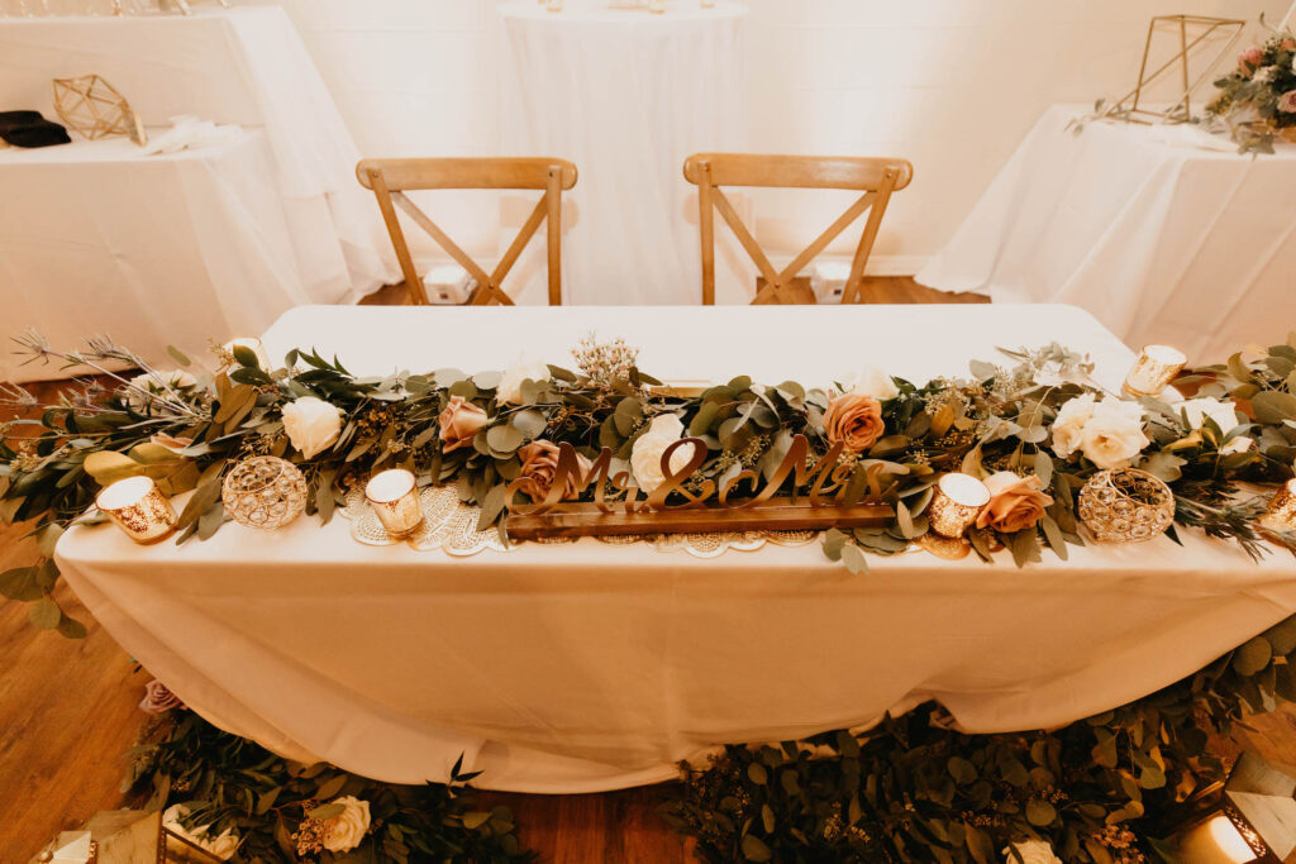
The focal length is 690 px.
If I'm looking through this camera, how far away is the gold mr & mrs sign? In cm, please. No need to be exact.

about 79 cm

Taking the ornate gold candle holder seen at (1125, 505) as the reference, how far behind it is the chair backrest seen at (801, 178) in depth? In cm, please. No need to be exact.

about 73 cm

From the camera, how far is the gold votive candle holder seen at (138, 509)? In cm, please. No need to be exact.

about 77 cm

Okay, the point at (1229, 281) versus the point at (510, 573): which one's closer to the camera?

the point at (510, 573)

